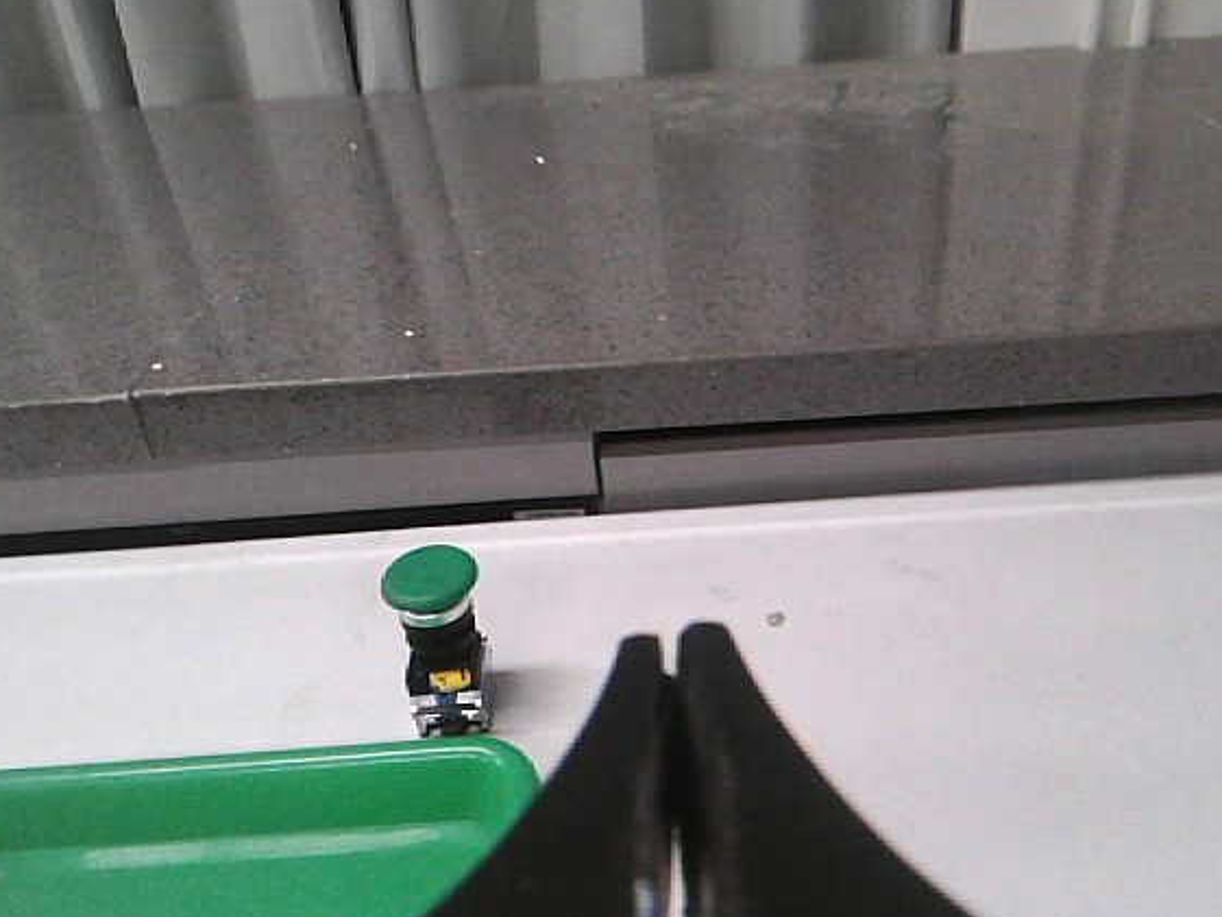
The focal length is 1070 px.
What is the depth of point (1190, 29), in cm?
107.9
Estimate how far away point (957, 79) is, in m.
0.986
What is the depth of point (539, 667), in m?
0.492
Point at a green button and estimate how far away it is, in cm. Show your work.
Location: (434, 637)
Opposite edges: (405, 644), (483, 635)
Size in pixels = sqrt((483 - 405)^2 + (644 - 635)^2) = 79 px
Real size ≈ 3.2 cm
Distance = focal length * real size / size in pixels = 1070 * 3.2 / 79 = 43.3 cm
